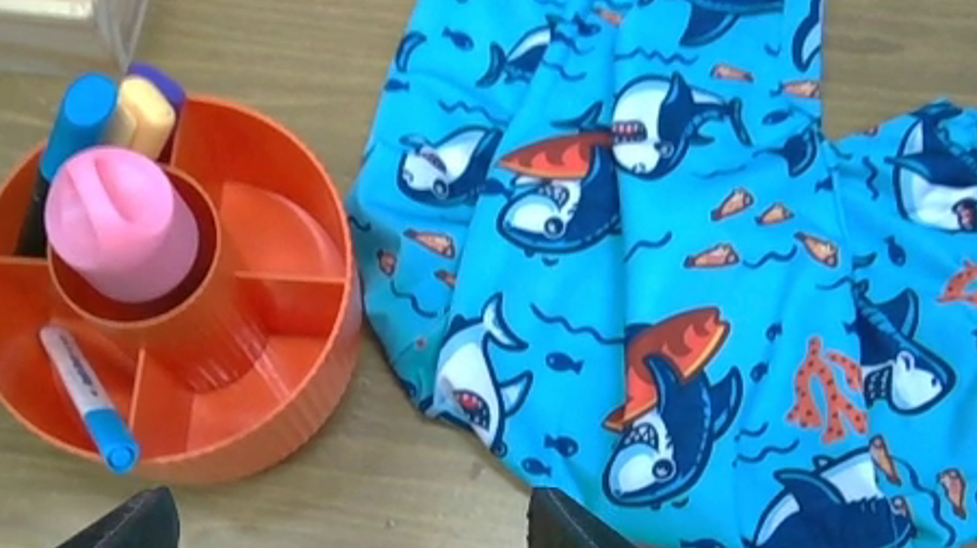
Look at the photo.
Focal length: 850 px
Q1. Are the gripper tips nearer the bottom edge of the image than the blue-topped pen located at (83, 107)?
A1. Yes.

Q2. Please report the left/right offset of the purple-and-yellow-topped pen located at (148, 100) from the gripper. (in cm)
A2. 7.5cm left.

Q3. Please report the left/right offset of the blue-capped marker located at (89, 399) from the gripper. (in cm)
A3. 10.1cm left.

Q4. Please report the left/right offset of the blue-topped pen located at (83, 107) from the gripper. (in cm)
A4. 9.1cm left.

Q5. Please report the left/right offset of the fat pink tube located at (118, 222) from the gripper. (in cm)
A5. 7.3cm left.

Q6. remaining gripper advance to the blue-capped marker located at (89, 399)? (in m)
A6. 0.121m.

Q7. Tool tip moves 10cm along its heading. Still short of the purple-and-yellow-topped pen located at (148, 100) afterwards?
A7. Yes.

